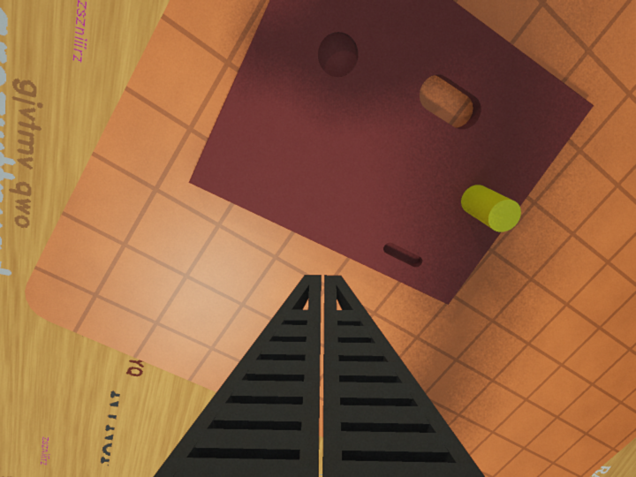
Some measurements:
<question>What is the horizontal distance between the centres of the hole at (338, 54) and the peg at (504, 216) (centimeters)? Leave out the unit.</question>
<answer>11</answer>
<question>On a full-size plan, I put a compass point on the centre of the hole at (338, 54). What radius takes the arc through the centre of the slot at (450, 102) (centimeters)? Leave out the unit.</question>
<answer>6</answer>
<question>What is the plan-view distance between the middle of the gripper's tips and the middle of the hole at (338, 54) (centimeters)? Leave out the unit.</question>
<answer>7</answer>
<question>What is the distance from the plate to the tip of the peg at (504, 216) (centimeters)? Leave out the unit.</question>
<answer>3</answer>
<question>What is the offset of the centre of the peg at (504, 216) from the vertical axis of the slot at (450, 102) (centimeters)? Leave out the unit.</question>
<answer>5</answer>
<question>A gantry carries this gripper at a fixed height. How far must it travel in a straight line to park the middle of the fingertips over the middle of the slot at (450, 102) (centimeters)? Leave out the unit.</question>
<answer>9</answer>
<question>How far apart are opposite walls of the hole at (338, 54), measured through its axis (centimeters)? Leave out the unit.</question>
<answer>2</answer>
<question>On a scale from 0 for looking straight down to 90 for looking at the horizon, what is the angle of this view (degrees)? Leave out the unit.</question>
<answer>23</answer>
